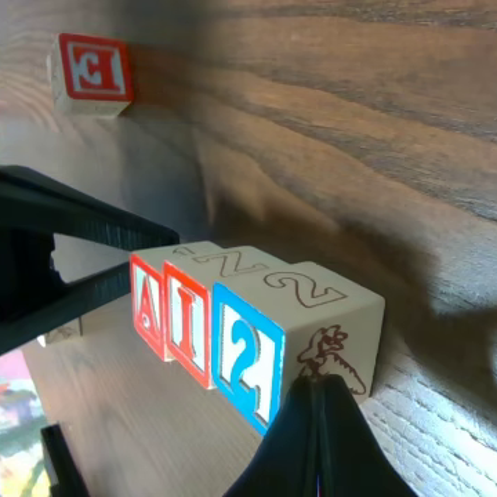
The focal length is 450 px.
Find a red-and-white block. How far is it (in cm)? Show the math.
Pixel: (87, 61)
Endpoints: (87, 113), (93, 36)
Size in pixels = sqrt((93 - 87)**2 + (113 - 36)**2) = 77 px
True size ~ 3.5 cm
Depth = focal length * true size / size in pixels = 450 * 3.5 / 77 = 20.5 cm
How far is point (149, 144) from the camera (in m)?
0.206
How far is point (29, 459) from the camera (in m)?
1.184
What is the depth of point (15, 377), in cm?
112.3
